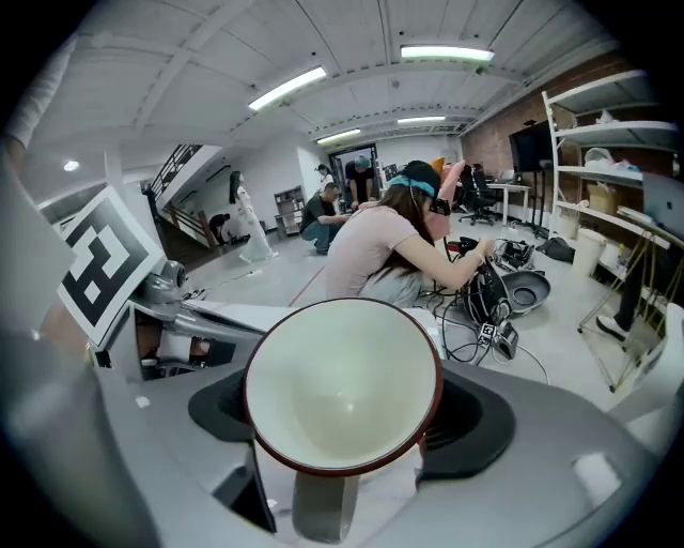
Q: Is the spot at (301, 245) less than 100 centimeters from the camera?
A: no
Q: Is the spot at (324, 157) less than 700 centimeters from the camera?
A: yes
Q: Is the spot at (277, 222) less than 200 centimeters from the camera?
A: no
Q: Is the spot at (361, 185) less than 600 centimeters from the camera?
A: yes
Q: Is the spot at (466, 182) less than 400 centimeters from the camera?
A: yes
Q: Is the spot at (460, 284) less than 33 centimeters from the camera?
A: no
